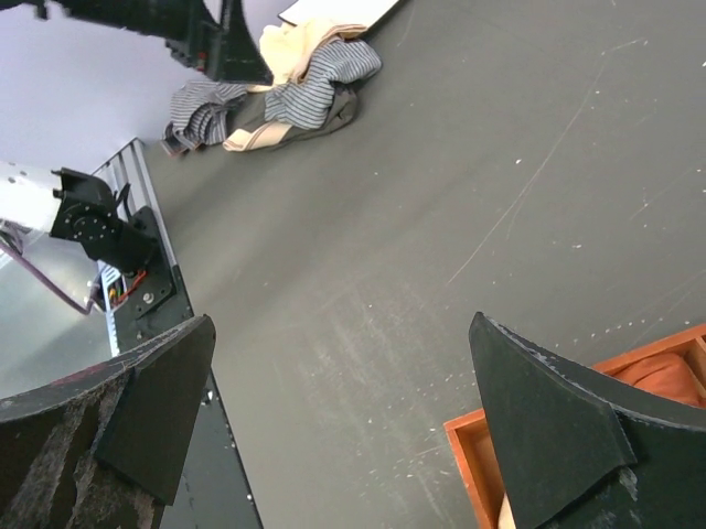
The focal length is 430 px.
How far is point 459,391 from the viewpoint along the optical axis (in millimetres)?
365

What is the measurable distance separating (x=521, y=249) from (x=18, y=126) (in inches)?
32.42

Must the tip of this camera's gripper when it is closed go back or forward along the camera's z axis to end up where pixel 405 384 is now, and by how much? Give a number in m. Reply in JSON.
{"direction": "forward", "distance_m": 0.238}

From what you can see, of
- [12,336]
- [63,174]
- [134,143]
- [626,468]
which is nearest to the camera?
[626,468]

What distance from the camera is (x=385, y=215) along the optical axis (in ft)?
1.578

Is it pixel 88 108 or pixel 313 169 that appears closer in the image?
pixel 313 169

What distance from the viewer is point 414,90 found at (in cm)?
55.0

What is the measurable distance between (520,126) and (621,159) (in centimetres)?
10.7

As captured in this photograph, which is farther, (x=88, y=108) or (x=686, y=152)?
(x=88, y=108)

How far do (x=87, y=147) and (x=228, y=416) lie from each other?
24.58 inches

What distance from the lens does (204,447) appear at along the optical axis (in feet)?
1.455

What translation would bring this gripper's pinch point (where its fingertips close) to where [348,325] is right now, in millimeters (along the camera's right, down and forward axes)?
(-1, 38, 290)

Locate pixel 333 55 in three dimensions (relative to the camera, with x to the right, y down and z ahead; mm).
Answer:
(-26, -282, 570)

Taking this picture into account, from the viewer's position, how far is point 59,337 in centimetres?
63.9

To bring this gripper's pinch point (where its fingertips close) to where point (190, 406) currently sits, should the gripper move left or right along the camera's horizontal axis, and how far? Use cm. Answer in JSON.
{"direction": "left", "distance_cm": 4.4}

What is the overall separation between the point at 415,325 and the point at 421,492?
0.141 metres

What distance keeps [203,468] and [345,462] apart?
158 mm

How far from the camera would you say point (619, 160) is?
0.395m

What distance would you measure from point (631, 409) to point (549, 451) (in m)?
0.025

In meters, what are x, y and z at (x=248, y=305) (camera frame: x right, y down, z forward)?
(-0.122, 0.044, 0.508)

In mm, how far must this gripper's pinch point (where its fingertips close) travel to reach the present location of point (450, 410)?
249

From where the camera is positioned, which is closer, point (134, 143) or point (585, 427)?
point (585, 427)

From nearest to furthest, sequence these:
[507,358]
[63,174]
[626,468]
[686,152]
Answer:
[626,468] < [507,358] < [686,152] < [63,174]

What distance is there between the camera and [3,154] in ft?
2.435

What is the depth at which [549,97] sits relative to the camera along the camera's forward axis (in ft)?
1.505

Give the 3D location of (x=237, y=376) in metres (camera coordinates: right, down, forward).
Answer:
(-0.125, 0.118, 0.470)

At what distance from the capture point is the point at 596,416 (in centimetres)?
7.6
